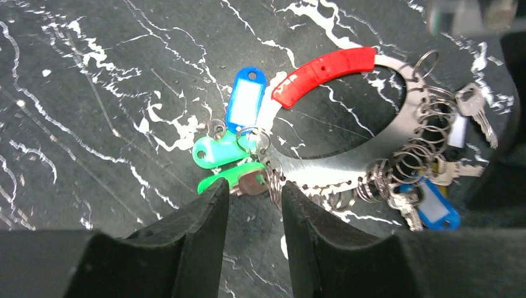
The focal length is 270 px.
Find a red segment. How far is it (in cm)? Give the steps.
Position in the image: (342, 62)
Opposite edges: (272, 97), (375, 50)
Size in pixels = sqrt((375 - 272)^2 + (97 - 50)^2) = 113 px
Physical size: about 8.2 cm
Distance = focal length * physical size / size in pixels = 270 * 8.2 / 113 = 19.6 cm
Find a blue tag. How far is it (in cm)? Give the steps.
Position in the image: (250, 79)
Opposite edges: (236, 132), (255, 67)
Size in pixels = sqrt((255 - 236)^2 + (132 - 67)^2) = 68 px
Physical size: about 4.8 cm
Distance = focal length * physical size / size in pixels = 270 * 4.8 / 68 = 19.1 cm
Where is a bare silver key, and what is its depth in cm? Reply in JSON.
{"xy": [470, 99], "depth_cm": 19.9}
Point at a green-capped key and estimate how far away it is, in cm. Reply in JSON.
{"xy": [232, 173], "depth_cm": 18.0}
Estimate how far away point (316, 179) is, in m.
0.193
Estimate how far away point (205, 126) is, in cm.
18.8
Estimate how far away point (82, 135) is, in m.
0.183
